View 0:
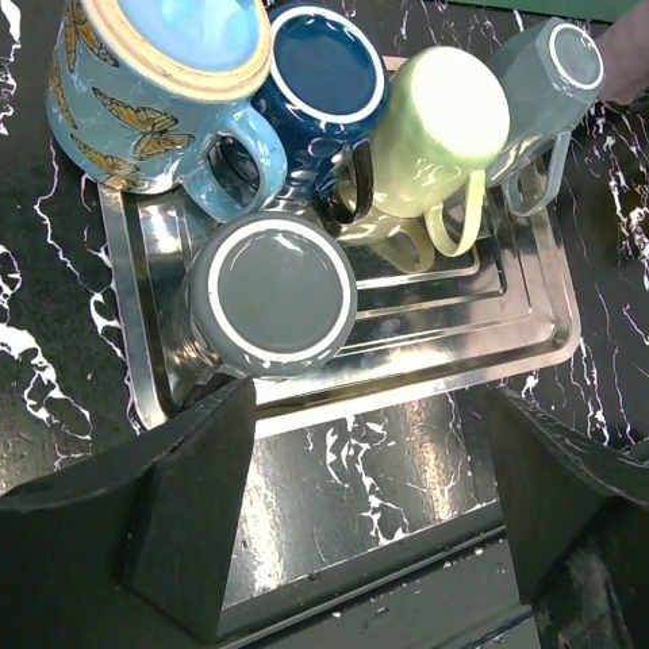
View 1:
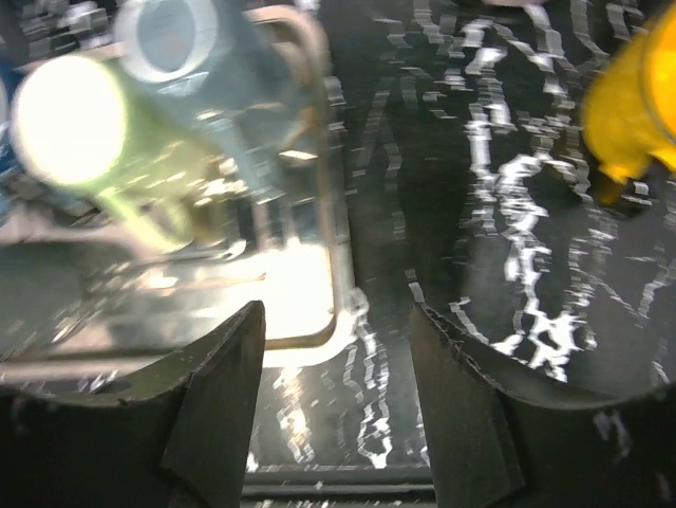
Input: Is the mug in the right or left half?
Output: left
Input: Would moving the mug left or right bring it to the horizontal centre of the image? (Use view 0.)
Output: right
